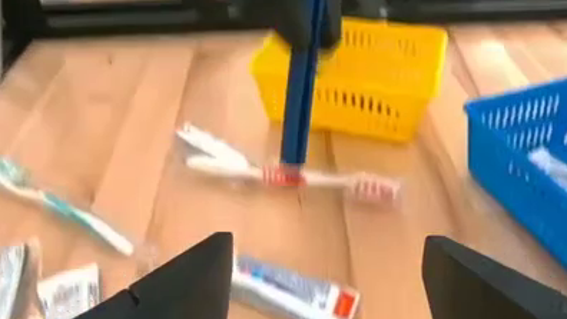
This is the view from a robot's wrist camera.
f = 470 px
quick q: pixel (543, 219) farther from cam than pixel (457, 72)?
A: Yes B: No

B

